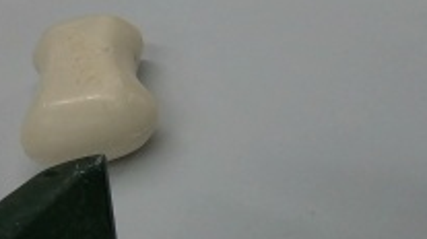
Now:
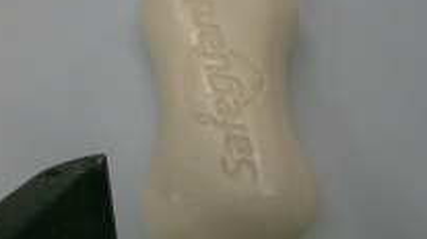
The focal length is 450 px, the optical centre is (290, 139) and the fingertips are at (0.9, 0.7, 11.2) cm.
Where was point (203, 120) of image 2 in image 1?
[66, 69]
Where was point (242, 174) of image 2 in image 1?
[90, 82]
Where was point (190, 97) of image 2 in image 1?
[58, 62]
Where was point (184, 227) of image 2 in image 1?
[47, 125]
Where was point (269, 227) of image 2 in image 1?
[113, 113]
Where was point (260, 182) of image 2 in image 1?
[103, 84]
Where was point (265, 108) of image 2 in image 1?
[110, 58]
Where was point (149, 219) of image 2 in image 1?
[21, 133]
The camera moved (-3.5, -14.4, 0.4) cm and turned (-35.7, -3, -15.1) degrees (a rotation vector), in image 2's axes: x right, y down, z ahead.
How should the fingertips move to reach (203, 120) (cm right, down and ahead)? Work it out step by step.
In image 1: (66, 69)
Lens distortion: small
Without the rotation = (66, 69) rotated by (35.7, 3, 15.1) degrees = (88, -384)
Disparity in y = -384 - 120 = -504 px
Pixels from centre = -384 - 139 = -523 px
Depth = (focal length * move down - pixels from centre * move ahead) / disparity = (450 * (-14.4) - (-523) * 0.4) / (-504) = (-6480 - (-209.2)) / (-504) = -6270.8 / (-504) = 12.4 cm
Right of the camera = (x - centre x) * depth / focal length = (203 - 290) * 12.4 / 450 = -2.4 cm
Down from the camera = (y - centre y) * depth / focal length = (120 - 139) * 12.4 / 450 = -0.5 cm
Offset = (right, down, depth) - fingertips = (-2.4, -0.5, 12.4) - (0.9, 0.7, 11.2) = (-3.3, -1.2, 1.2) cm
Between the fingers? maybe
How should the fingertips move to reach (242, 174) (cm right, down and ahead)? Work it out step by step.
In image 1: (90, 82)
Lens distortion: small
Without the rotation = (90, 82) rotated by (35.7, 3, 15.1) degrees = (121, -348)
Disparity in y = -348 - 174 = -522 px
Pixels from centre = -348 - 139 = -487 px
Depth = (focal length * move down - pixels from centre * move ahead) / disparity = (450 * (-14.4) - (-487) * 0.4) / (-522) = (-6480 - (-194.8)) / (-522) = -6285.2 / (-522) = 12.0 cm
Right of the camera = (x - centre x) * depth / focal length = (242 - 290) * 12.0 / 450 = -1.3 cm
Down from the camera = (y - centre y) * depth / focal length = (174 - 139) * 12.0 / 450 = 0.9 cm
Offset = (right, down, depth) - fingertips = (-1.3, 0.9, 12.0) - (0.9, 0.7, 11.2) = (-2.2, 0.2, 0.8) cm
Between the fingers? maybe
